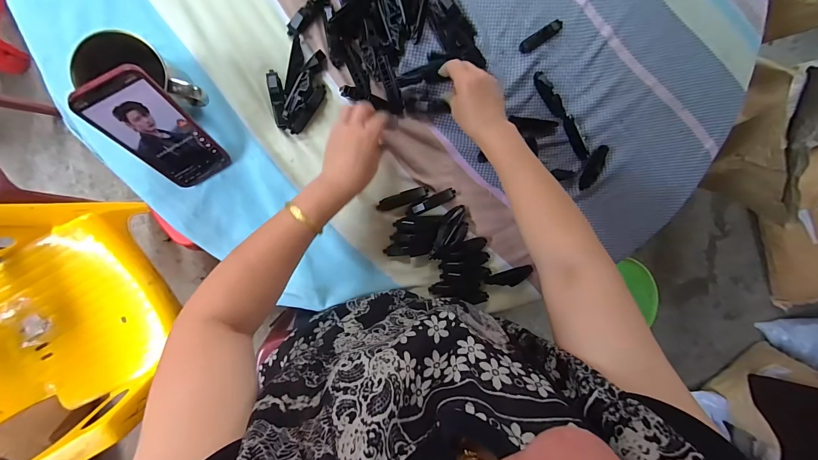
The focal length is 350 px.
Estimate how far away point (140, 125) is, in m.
0.400
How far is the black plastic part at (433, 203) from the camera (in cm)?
52.1
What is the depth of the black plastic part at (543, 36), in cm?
53.4
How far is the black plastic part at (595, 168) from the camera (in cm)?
56.4
